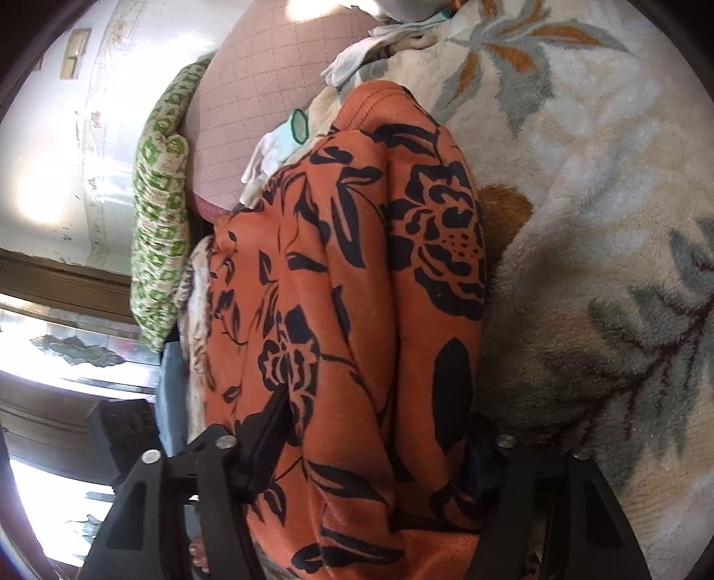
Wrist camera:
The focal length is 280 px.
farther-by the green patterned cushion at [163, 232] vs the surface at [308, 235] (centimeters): 32
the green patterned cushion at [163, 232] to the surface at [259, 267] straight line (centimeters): 43
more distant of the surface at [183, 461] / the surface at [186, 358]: surface at [186, 358]
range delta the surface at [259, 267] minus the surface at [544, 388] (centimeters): 9
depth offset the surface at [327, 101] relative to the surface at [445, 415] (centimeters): 18
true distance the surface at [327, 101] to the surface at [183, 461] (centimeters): 35
